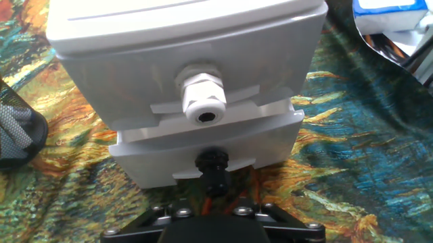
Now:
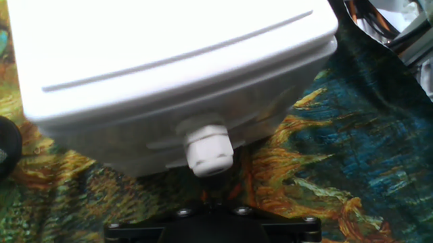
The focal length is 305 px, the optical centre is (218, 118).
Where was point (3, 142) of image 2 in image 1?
[32, 130]
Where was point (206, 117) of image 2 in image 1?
[204, 67]
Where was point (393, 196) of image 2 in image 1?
[415, 219]
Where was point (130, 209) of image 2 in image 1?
[133, 204]
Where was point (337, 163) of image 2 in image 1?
[351, 178]
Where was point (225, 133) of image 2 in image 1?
[220, 85]
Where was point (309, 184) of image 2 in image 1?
[320, 198]
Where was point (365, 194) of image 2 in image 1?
[381, 212]
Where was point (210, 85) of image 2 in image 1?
[207, 28]
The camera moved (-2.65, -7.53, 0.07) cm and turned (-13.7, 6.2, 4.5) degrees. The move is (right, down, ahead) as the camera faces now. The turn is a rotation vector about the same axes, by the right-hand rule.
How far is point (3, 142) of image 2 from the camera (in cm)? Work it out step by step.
In image 1: (32, 130)
Lens distortion: small
Corrected for the turn = (32, 130) rotated by (13.7, -6.2, -4.5) degrees = (-21, 72)
Parallax in y = 72 - 142 = -70 px
Pixels from centre = 72 - 118 = -46 px
Depth = (focal length × move down - pixels from centre × move ahead) / parallax = (305 × (-7.53) - (-46) × 0.07) / (-70) = (-2296.65 - (-3.22)) / (-70) = -2293.43 / (-70) = 32.8 cm
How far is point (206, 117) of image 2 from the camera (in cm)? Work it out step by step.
In image 1: (204, 67)
Lens distortion: small
Corrected for the turn = (204, 67) rotated by (13.7, -6.2, -4.5) degrees = (161, -11)
Parallax in y = -11 - 117 = -128 px
Pixels from centre = -11 - 118 = -129 px
Depth = (focal length × move down - pixels from centre × move ahead) / parallax = (305 × (-7.53) - (-129) × 0.07) / (-128) = (-2296.65 - (-9.03)) / (-128) = -2287.62 / (-128) = 17.9 cm
